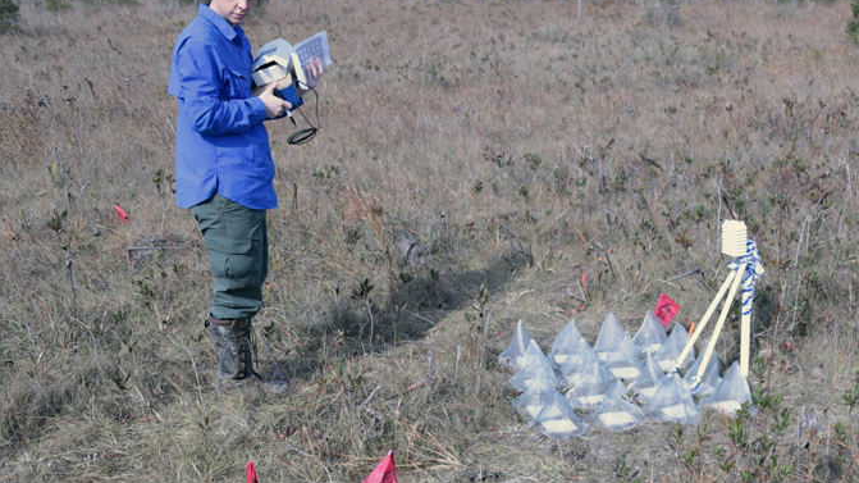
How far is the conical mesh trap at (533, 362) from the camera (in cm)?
273.0
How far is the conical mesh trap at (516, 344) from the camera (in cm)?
288.7
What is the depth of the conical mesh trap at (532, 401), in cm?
259.6
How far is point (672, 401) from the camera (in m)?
2.443
